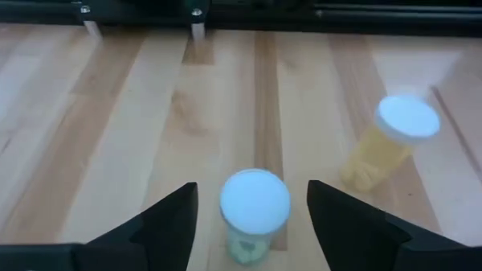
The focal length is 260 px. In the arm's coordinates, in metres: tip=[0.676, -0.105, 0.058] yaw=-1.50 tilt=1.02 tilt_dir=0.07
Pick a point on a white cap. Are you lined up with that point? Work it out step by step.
White cap: at (255, 203)
Going straight down, the gripper lands at: (251, 192)
Error right in the image ≈ 0.000 m
Error up in the image ≈ -0.010 m
Image right, in the arm's axes = (cos(yaw), sin(yaw)) = (cos(-1.50), sin(-1.50)) = (0.071, -0.997)
Image up, in the arm's axes = (-sin(yaw), cos(yaw)) = (0.997, 0.071)
Move = error right × image right + error up × image up = 0.000 × (0.071, -0.997) + (-0.010) × (0.997, 0.071) = (-0.010, -0.001) m
New position = tip + move = (0.676, -0.105) + (-0.010, -0.001) = (0.666, -0.106) m
Length of the move = √((-0.010)² + (-0.001)²) = 0.010 m
Lined up (within 0.02 m)? 0.010 < 0.02, so yes
